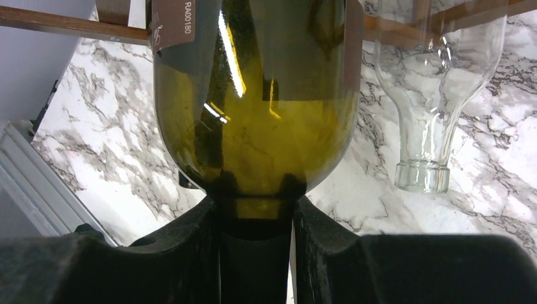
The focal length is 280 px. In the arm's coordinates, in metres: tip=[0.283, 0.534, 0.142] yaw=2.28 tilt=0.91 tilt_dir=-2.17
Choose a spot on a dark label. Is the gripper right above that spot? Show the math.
Dark label: pixel (174, 12)
Going straight down, the gripper lands at: (305, 172)
Offset right in the picture ≈ -0.005 m
Offset up in the picture ≈ 0.066 m
Picture right, in the arm's axes = (cos(yaw), sin(yaw)) = (cos(2.28), sin(2.28)) = (-0.651, 0.759)
Picture up, in the arm's axes = (-sin(yaw), cos(yaw)) = (-0.759, -0.651)
Move = offset right × picture right + offset up × picture up = -0.005 × (-0.651, 0.759) + 0.066 × (-0.759, -0.651) = (-0.047, -0.047) m
Goal = tip + move = (0.283, 0.534) + (-0.047, -0.047) = (0.236, 0.487) m
Length of the move = √((-0.047)² + (-0.047)²) = 0.066 m
Lined up (within 0.02 m)? 0.066 ≥ 0.02, so no
